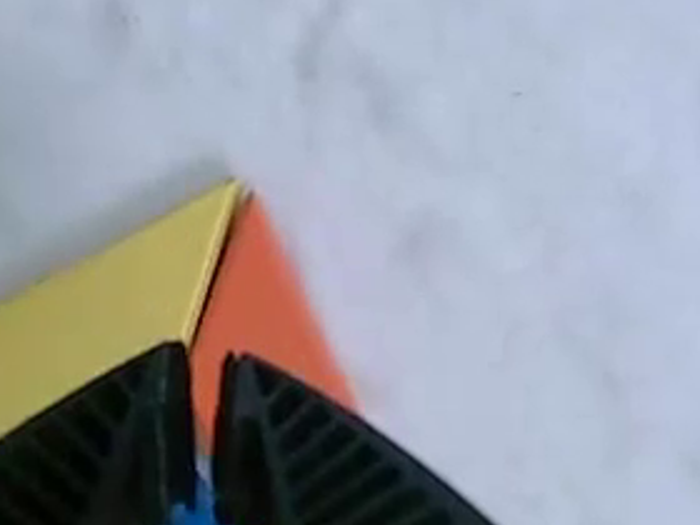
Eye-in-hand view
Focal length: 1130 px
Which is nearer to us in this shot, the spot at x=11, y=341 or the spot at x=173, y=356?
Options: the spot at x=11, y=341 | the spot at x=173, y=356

the spot at x=173, y=356

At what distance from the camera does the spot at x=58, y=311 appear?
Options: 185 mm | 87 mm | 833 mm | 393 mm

185 mm

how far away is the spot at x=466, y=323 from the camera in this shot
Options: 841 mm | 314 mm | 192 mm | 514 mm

192 mm

